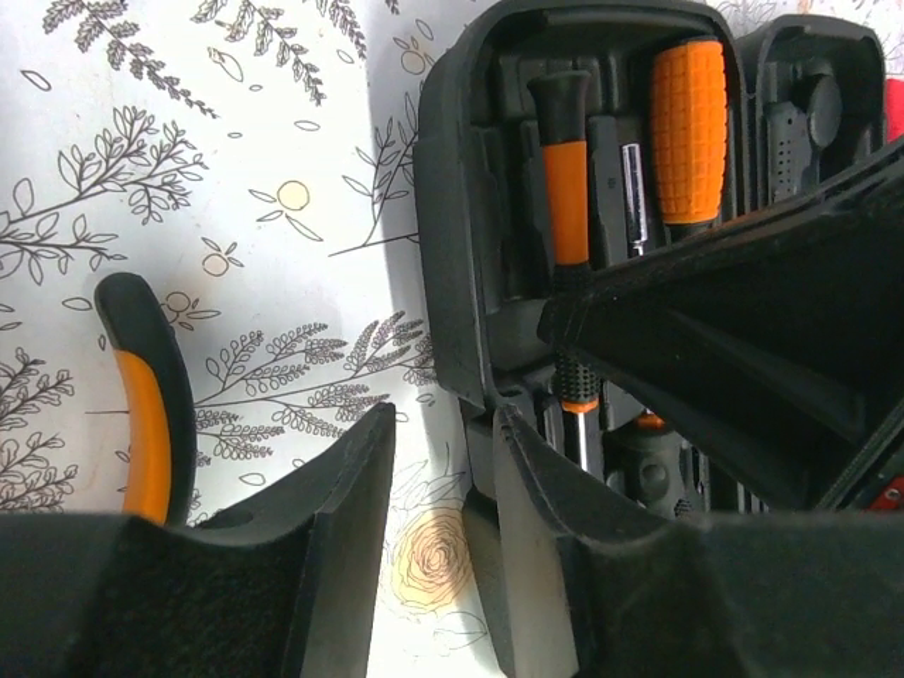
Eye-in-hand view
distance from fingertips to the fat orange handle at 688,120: 13.9 cm
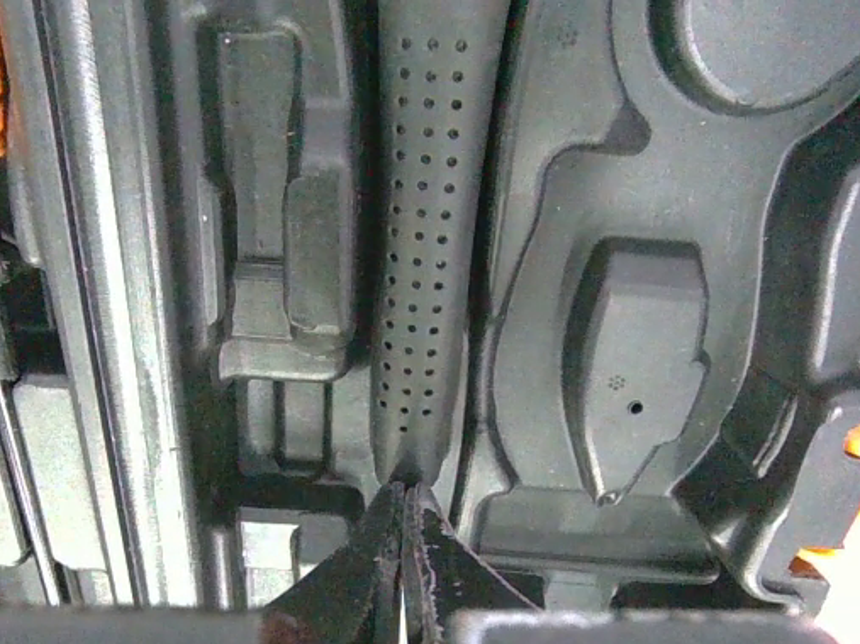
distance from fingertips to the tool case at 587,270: 6.2 cm
